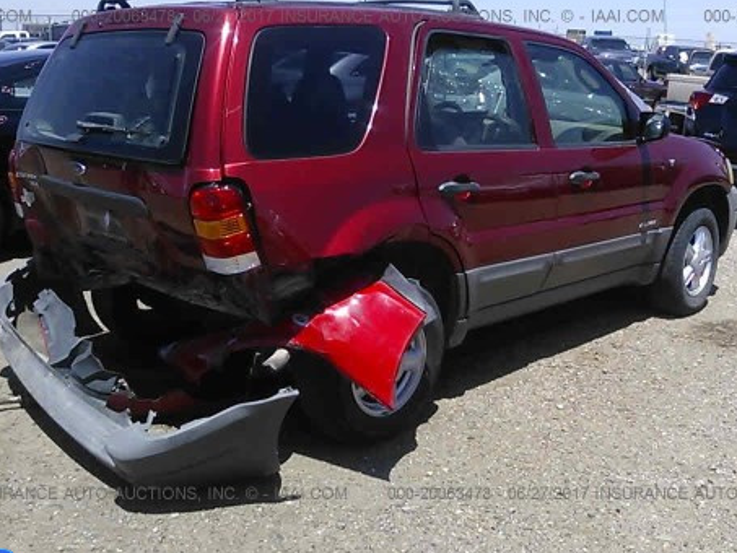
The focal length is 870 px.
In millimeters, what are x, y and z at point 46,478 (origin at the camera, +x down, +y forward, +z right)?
(849, 3639, -1350)

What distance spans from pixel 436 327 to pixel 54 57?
7.34ft

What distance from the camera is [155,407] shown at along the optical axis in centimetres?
360

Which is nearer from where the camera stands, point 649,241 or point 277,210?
point 277,210

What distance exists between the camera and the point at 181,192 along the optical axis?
3.27 meters

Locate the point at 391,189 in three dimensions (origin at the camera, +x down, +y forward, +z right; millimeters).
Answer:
(-376, 3781, 99)

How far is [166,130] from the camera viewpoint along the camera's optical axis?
3.38m

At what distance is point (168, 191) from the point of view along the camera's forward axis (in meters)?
3.32

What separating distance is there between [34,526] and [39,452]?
595 millimetres

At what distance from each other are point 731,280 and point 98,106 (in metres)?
5.20

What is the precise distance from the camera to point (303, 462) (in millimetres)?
3811

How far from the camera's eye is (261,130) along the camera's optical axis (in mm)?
3378

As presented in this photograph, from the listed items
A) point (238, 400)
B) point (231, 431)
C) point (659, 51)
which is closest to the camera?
point (231, 431)

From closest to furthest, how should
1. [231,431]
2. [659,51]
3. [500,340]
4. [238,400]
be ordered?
1. [231,431]
2. [238,400]
3. [500,340]
4. [659,51]

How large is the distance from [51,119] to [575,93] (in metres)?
2.77

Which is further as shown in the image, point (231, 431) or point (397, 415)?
point (397, 415)

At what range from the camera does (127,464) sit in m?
3.21

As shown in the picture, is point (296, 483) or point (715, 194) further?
point (715, 194)

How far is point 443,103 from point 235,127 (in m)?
1.22

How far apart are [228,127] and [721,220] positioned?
4.19 metres

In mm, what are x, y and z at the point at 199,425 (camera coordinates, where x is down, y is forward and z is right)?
(551, 3214, -626)

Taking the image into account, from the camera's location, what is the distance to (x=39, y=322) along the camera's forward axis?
4.25 metres

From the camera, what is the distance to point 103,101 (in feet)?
12.3
